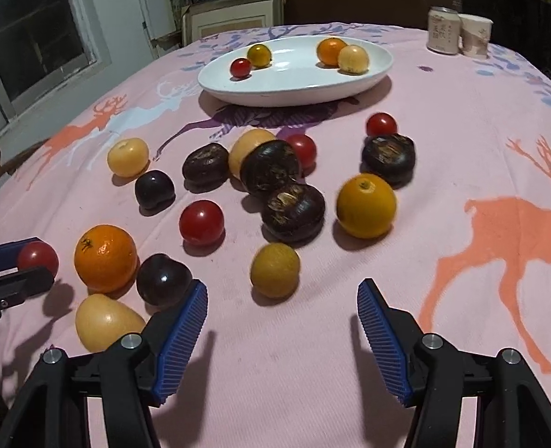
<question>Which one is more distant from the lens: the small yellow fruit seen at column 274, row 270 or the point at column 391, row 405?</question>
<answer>the small yellow fruit seen at column 274, row 270</answer>
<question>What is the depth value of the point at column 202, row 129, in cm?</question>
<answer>about 30.0 cm</answer>
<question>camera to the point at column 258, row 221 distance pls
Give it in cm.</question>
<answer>about 19.8 cm</answer>
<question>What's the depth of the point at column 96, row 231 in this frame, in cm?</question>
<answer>about 16.1 cm</answer>
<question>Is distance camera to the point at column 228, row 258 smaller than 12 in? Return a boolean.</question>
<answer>true</answer>
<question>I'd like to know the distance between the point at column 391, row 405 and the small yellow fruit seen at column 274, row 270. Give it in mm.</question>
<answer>about 88 mm</answer>
